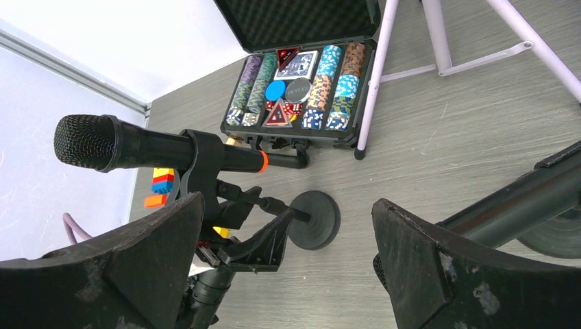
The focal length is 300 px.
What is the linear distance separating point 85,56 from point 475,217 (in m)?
1.02

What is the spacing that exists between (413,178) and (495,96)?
0.17 meters

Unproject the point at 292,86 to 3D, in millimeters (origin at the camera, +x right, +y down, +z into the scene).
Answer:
(1, -162, 603)

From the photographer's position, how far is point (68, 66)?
0.86m

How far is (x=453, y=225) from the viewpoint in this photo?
0.723ft

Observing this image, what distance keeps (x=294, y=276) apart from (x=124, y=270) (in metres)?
0.50

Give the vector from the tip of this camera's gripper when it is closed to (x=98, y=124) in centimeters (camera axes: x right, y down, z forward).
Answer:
(-15.1, -5.0, 8.5)

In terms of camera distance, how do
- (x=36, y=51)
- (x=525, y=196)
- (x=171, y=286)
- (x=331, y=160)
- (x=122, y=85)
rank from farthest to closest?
(x=122, y=85), (x=36, y=51), (x=331, y=160), (x=525, y=196), (x=171, y=286)

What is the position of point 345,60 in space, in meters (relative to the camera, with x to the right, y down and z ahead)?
(0.100, -0.195, 0.552)

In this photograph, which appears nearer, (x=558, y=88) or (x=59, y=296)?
(x=59, y=296)

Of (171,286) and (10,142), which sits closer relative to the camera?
(171,286)

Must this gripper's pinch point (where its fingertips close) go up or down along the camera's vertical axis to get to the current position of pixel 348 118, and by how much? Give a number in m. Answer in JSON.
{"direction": "up", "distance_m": 0.098}

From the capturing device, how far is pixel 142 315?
0.290 ft

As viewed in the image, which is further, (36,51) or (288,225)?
(36,51)

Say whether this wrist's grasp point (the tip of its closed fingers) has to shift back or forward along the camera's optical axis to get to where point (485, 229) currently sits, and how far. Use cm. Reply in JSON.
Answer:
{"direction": "forward", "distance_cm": 6.1}

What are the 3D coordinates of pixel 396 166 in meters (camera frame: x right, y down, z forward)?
(0.178, 0.001, 0.505)

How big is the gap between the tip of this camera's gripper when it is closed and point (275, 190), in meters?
0.48

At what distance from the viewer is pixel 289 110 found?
0.59 metres

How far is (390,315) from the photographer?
44.0 centimetres

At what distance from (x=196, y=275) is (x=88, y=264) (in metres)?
0.35

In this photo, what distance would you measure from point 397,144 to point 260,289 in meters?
0.37

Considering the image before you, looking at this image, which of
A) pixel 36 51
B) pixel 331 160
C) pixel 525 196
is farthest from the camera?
pixel 36 51

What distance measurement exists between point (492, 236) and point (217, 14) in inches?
28.76

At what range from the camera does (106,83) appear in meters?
0.94

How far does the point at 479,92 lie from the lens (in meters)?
0.47

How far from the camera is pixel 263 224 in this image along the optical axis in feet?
2.00

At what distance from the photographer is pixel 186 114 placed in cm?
88.3
